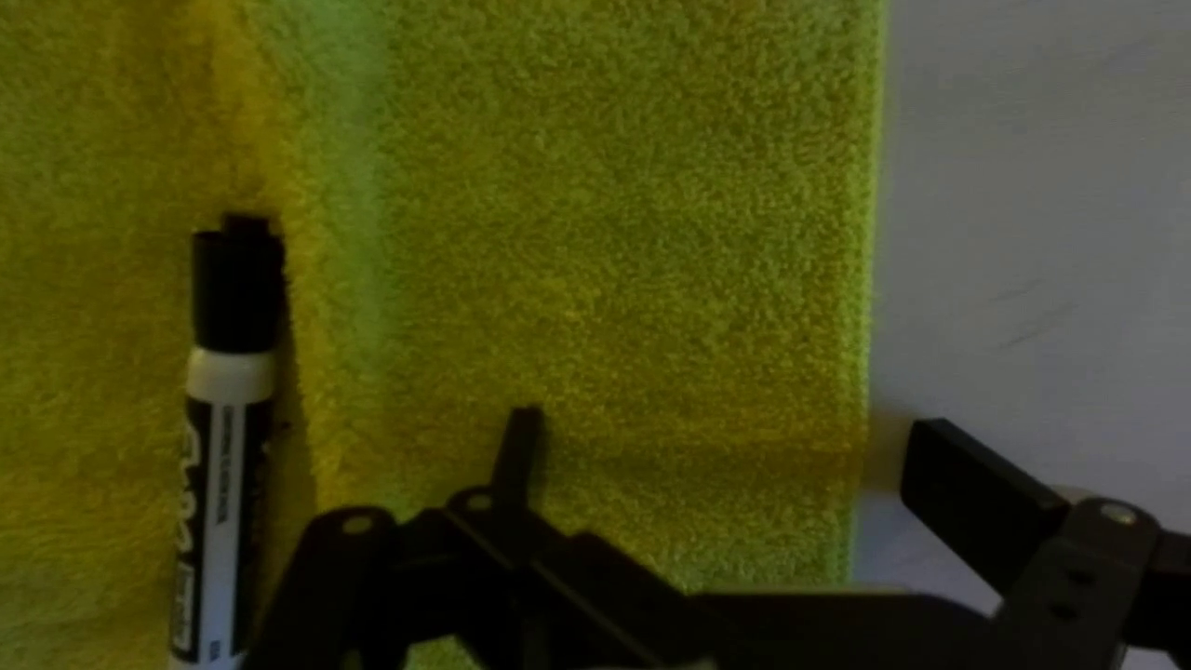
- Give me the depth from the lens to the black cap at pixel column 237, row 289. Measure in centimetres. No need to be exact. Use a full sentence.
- The z-distance from the camera to the black cap at pixel column 237, row 289 is 15 cm.
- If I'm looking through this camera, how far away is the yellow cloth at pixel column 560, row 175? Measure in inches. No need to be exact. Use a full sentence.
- From where the picture was taken, the yellow cloth at pixel column 560, row 175 is about 6 in away.
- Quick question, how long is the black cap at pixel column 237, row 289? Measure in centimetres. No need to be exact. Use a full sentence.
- At full length, the black cap at pixel column 237, row 289 measures close to 3 cm.
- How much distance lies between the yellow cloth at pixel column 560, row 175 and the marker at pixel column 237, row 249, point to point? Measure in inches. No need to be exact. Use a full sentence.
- The estimated distance from the marker at pixel column 237, row 249 to the yellow cloth at pixel column 560, row 175 is 3 in.
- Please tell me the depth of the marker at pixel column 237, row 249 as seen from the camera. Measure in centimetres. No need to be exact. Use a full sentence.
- In camera coordinates, the marker at pixel column 237, row 249 has a depth of 15 cm.
